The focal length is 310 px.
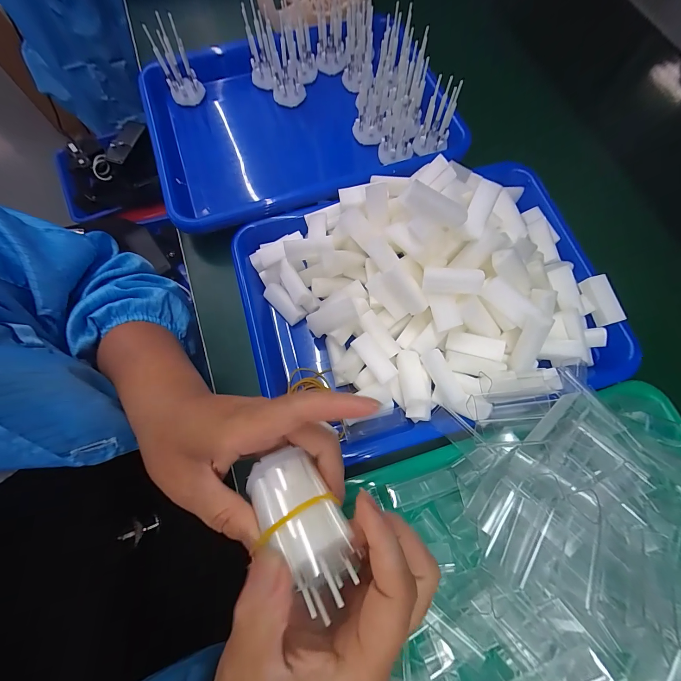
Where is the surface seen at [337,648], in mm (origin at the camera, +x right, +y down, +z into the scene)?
(-1, 131, 132)

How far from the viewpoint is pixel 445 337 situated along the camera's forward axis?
27.0cm

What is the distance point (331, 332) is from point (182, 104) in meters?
0.354

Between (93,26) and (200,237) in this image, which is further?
(93,26)

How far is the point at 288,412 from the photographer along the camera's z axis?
0.154m

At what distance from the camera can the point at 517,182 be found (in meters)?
0.338

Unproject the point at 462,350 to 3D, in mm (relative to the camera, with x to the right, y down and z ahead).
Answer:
(104, 8, 266)

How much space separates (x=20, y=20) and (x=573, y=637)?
128.8cm

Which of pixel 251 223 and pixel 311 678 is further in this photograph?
pixel 251 223

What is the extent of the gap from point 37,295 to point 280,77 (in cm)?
34.1

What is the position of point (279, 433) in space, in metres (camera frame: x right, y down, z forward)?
(-0.031, 0.048, 0.161)

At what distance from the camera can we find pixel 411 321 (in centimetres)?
29.4

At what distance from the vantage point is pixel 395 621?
0.413ft

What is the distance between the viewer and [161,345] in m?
0.248

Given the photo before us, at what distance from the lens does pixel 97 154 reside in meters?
0.740

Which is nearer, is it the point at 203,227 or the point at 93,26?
the point at 203,227

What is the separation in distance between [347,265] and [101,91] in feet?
3.190

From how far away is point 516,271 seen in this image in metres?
0.242

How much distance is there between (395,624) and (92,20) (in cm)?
114.0

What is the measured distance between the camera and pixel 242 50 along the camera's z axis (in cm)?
37.7

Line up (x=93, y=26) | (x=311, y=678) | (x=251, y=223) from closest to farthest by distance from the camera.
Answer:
(x=311, y=678)
(x=251, y=223)
(x=93, y=26)

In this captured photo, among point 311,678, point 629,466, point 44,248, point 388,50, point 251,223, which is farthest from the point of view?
point 388,50

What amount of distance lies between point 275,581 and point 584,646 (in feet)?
0.689
